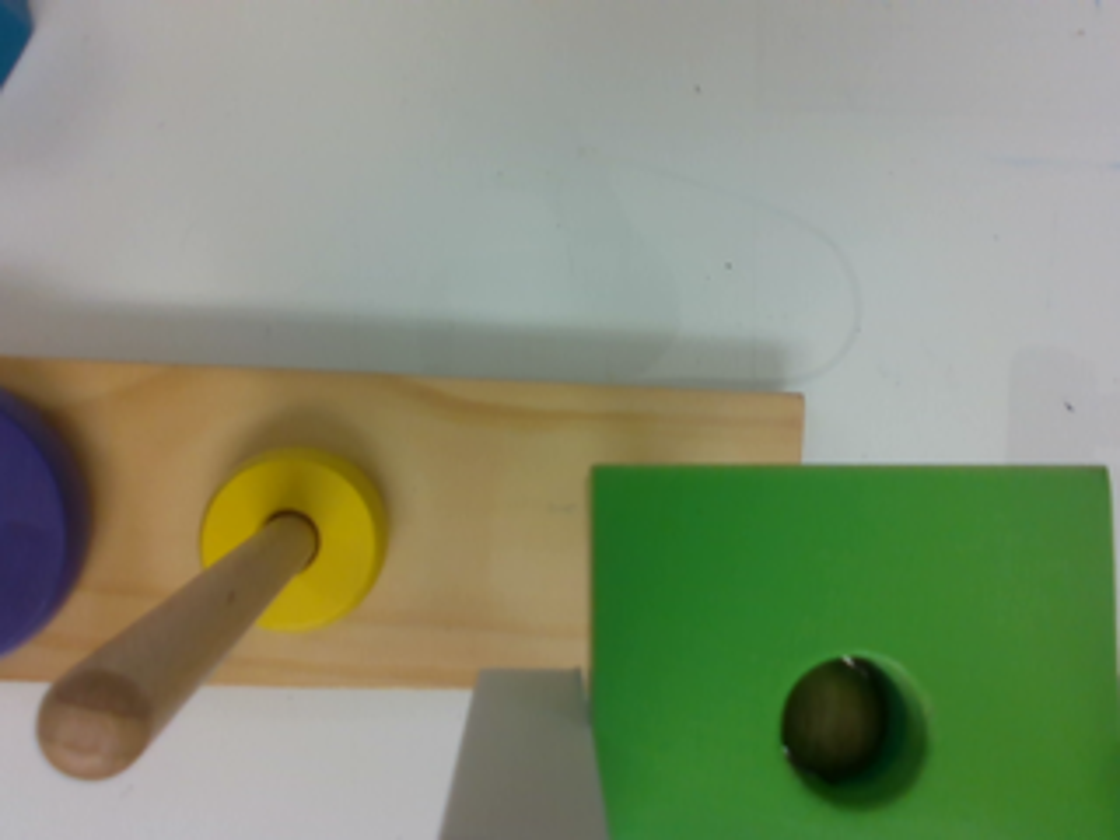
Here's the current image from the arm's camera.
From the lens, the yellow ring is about 0.273m away.
